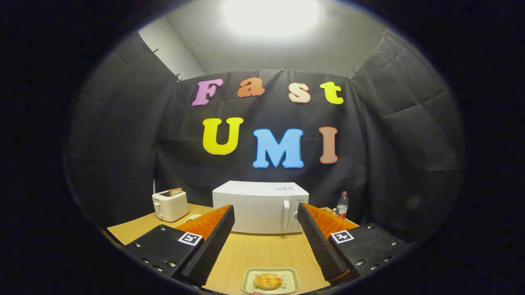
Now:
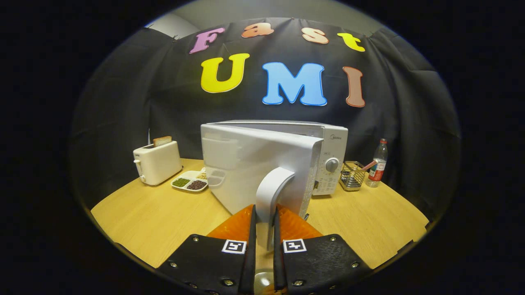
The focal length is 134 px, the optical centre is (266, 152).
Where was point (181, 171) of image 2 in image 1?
[188, 213]
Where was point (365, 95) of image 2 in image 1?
[338, 149]
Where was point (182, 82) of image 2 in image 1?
[187, 137]
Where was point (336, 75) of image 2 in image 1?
[313, 137]
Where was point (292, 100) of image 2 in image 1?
[275, 165]
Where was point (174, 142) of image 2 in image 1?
[184, 193]
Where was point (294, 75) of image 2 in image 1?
[278, 142]
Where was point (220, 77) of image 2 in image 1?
[219, 140]
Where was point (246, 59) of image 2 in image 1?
[240, 124]
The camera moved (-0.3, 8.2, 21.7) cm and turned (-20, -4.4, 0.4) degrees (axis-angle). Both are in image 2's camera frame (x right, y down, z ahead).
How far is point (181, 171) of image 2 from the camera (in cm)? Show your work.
Same point in image 1: (188, 213)
Lens distortion: too large to triangulate
Estimated depth ≈ 56.1 cm
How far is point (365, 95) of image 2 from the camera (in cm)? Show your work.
Same point in image 1: (338, 149)
Lens distortion: too large to triangulate
Estimated depth ≈ 55.2 cm
